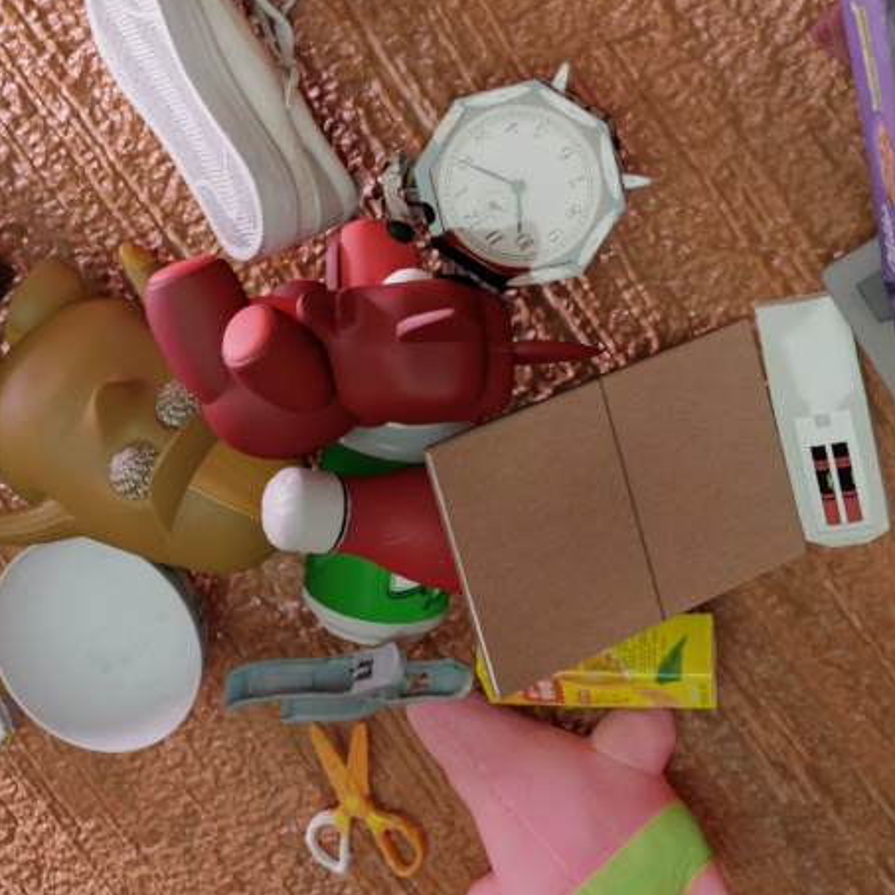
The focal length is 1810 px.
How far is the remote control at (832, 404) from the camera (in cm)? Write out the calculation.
Edge pixels: (798, 297), (850, 546)
Actual size across the line of sight ≈ 14.0 cm
Size in the image = √((850 - 798)² + (546 - 297)²) = 254 px
Distance from the camera = focal length × actual size / size in the image = 1810 × 14.0 / 254 = 99.8 cm
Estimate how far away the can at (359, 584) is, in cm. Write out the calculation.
Edge pixels: (385, 427), (372, 647)
Actual size across the line of sight ≈ 12.9 cm
Size in the image = √((385 - 372)² + (647 - 427)²) = 220 px
Distance from the camera = focal length × actual size / size in the image = 1810 × 12.9 / 220 = 106.1 cm
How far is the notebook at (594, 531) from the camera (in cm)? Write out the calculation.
Edge pixels: (458, 570), (781, 439)
Actual size across the line of sight ≈ 18.8 cm
Size in the image = √((781 - 458)² + (570 - 439)²) = 349 px
Distance from the camera = focal length × actual size / size in the image = 1810 × 18.8 / 349 = 97.5 cm
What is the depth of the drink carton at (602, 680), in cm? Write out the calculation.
Edge pixels: (496, 699), (717, 700)
Actual size across the line of sight ≈ 12.8 cm
Size in the image = √((717 - 496)² + (700 - 699)²) = 221 px
Distance from the camera = focal length × actual size / size in the image = 1810 × 12.8 / 221 = 104.8 cm
